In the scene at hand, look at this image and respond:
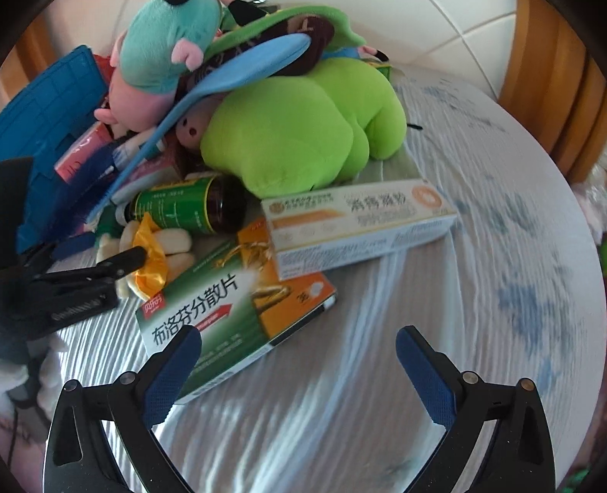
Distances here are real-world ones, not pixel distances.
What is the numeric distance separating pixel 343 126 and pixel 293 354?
6.19 inches

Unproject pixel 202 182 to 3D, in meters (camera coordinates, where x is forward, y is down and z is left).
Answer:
(0.163, -0.049, 0.076)

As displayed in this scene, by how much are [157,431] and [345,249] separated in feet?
0.636

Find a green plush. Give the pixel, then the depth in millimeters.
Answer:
(296,127), 135 millimeters

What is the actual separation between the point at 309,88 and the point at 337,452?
238mm

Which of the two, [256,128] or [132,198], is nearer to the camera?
[256,128]

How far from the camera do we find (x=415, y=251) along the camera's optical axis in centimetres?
16.3

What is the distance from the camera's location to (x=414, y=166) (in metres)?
0.210

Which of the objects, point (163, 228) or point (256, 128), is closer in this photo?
point (256, 128)

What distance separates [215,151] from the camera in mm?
157

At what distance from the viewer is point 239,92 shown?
135 mm

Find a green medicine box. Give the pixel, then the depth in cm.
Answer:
[227, 307], 14.5 cm

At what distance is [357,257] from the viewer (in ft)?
0.509

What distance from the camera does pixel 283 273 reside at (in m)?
0.144

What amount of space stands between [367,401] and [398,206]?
12.9 centimetres

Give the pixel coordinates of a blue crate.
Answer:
[47,107]

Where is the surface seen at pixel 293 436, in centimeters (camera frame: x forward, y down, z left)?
(10.9, 11.4, 0.5)

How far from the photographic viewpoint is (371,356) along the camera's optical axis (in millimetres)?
130

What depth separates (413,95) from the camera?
0.307m

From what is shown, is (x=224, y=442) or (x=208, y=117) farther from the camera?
(x=208, y=117)
